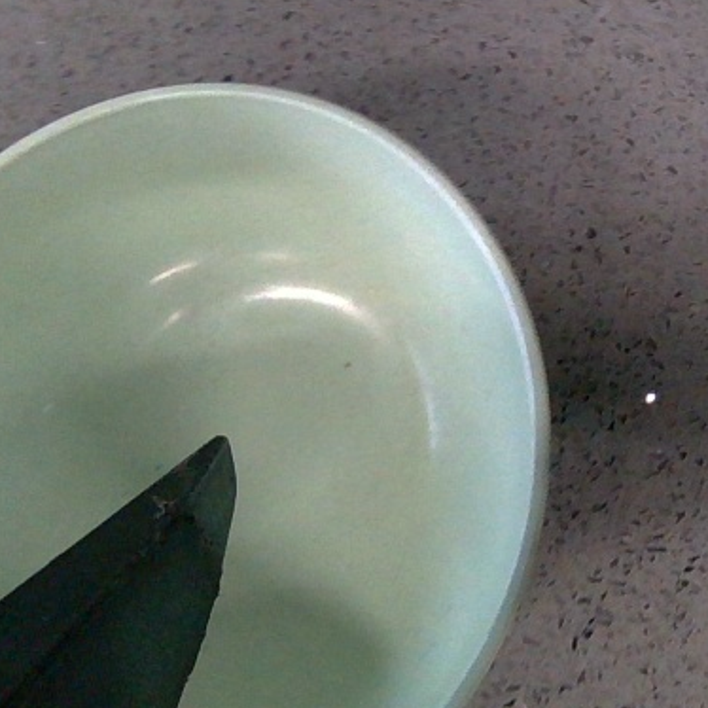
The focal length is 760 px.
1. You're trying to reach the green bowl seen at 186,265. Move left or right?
left
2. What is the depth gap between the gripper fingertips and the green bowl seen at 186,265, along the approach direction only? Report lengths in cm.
7.6
